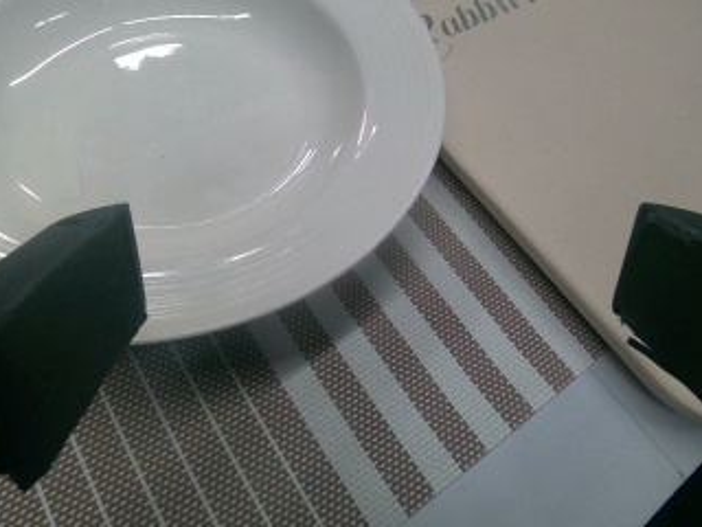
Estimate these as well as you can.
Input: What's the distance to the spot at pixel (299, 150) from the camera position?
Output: Approx. 193 mm.
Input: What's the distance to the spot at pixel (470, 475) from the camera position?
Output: Approx. 154 mm.
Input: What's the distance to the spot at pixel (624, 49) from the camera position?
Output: Approx. 248 mm.
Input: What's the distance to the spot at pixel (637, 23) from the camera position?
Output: Approx. 259 mm.
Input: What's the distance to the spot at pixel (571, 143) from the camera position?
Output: Approx. 217 mm.
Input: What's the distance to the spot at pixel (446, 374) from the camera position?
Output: Approx. 168 mm.
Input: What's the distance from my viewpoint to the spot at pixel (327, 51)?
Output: Approx. 205 mm.
